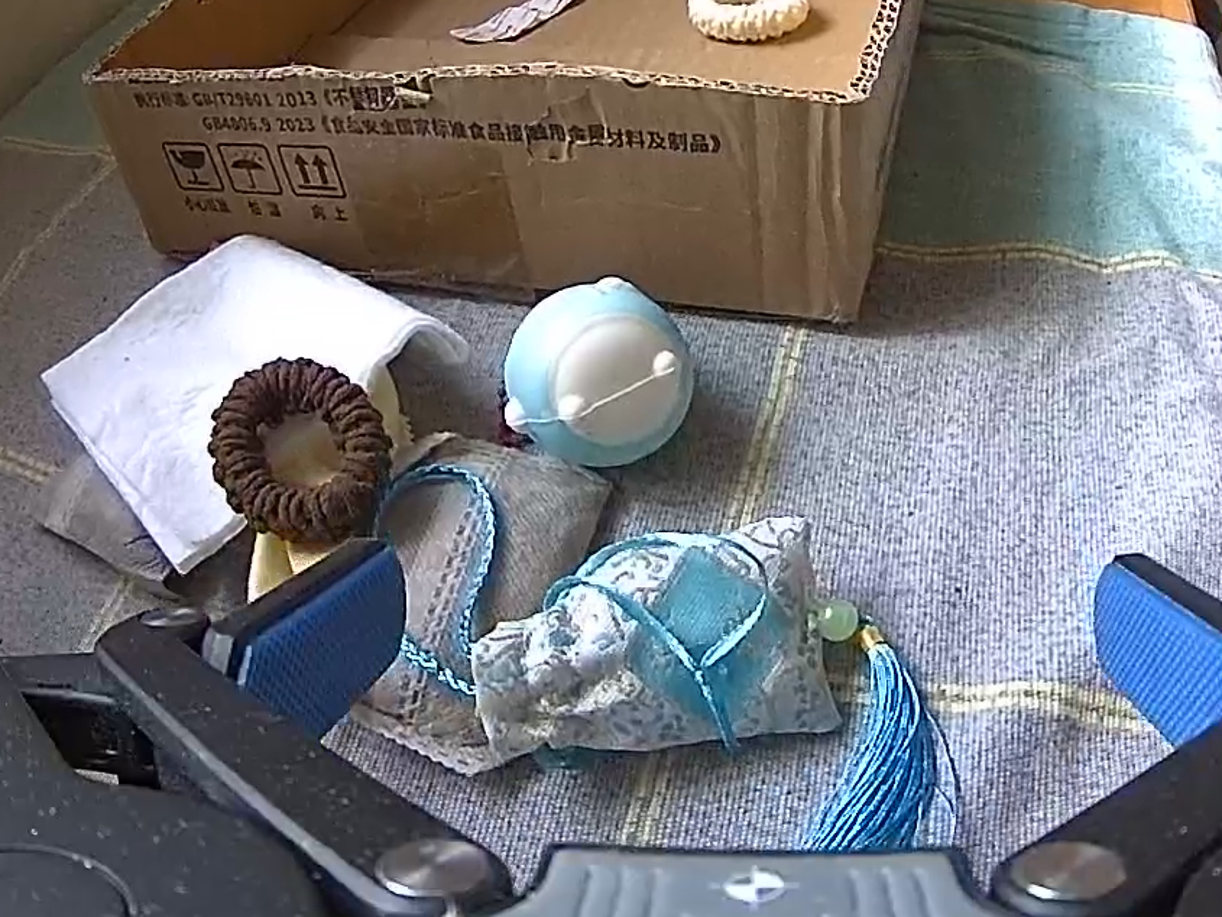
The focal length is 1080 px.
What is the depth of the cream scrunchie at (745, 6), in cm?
42.1
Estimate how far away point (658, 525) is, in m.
0.263
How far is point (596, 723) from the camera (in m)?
0.202
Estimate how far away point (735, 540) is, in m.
0.226
